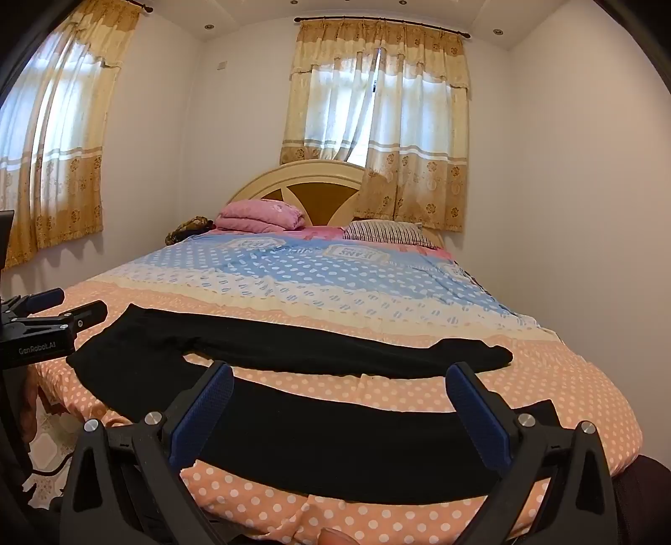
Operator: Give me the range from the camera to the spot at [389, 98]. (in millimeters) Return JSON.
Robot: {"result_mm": 1576}
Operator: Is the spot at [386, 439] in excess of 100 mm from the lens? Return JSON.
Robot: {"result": true}
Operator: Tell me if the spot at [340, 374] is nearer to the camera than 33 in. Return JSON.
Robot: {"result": true}
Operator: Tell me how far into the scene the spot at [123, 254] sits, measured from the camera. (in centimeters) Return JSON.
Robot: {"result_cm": 151}
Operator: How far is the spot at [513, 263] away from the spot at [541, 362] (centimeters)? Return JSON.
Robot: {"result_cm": 183}
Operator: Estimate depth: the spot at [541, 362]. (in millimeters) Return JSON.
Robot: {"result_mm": 363}
